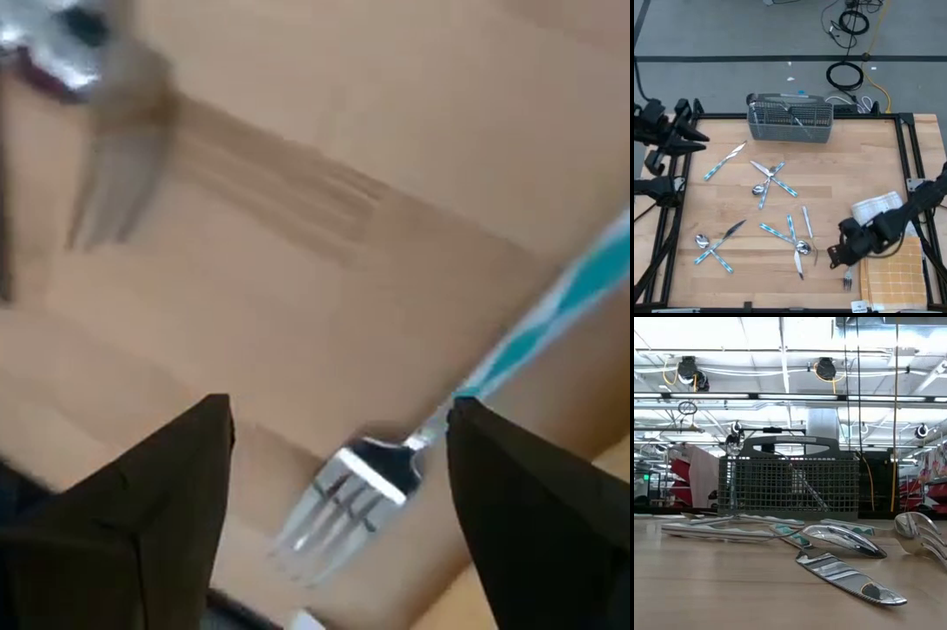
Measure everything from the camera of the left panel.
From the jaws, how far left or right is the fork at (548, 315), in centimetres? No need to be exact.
Right by 6 centimetres
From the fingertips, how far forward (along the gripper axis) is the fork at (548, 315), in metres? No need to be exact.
About 0.04 metres
